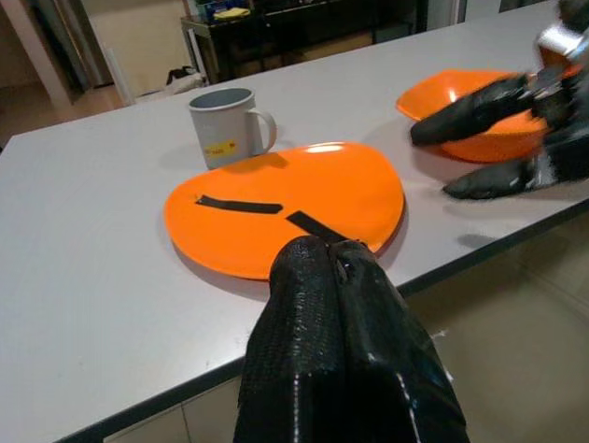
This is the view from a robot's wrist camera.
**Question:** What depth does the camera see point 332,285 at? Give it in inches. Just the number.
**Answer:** 3

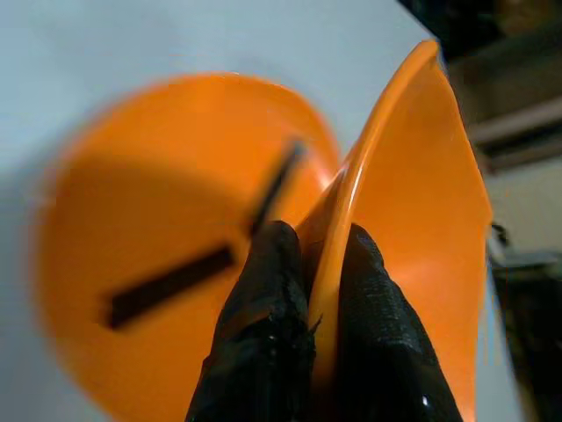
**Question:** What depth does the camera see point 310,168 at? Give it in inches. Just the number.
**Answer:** 10

